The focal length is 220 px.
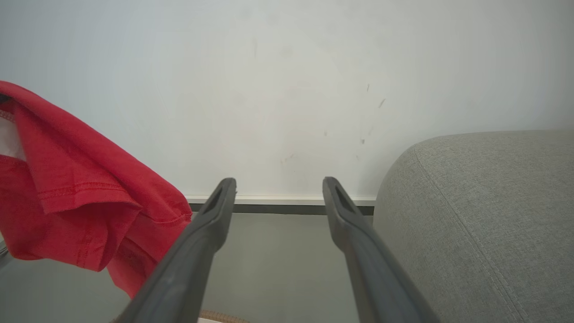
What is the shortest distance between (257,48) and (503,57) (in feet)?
1.546

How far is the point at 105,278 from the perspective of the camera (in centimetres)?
56.6

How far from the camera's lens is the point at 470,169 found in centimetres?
26.6

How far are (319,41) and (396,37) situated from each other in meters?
0.143

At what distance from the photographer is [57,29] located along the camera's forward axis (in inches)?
17.89

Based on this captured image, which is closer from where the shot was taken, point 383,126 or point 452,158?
point 452,158

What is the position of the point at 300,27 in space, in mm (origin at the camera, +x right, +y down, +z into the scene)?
(26, -288, 403)

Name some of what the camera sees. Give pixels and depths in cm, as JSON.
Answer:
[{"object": "pale skirting", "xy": [278, 198], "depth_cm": 64.7}]

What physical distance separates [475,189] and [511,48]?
0.345 meters

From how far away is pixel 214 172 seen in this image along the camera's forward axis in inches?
24.77

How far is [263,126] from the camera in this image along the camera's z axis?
528mm

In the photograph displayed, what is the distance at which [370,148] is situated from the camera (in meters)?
0.520

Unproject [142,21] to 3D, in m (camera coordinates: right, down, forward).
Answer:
(-0.298, -0.327, 0.430)

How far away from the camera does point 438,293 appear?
0.223 meters

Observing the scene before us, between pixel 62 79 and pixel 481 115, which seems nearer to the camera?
pixel 481 115

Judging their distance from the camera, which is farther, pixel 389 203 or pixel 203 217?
pixel 389 203

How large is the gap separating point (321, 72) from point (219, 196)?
1.396 feet

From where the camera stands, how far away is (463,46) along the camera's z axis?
0.380m
